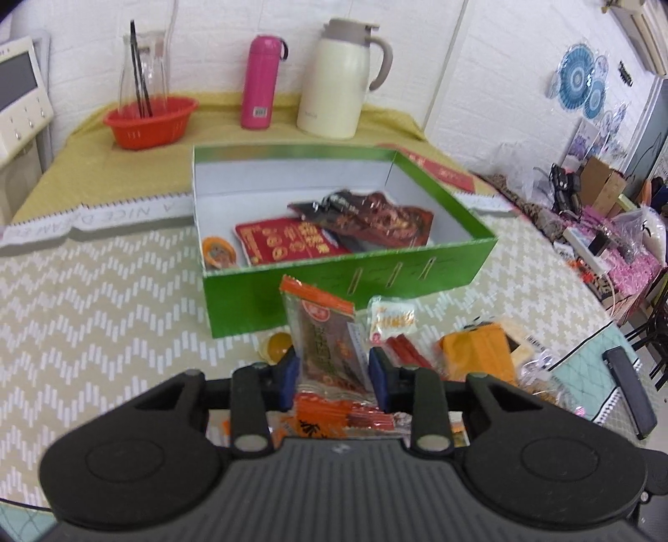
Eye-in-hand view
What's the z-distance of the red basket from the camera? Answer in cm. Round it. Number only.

37

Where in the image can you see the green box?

(347, 271)

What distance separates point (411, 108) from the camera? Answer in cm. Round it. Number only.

73

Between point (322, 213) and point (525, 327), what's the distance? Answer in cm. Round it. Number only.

26

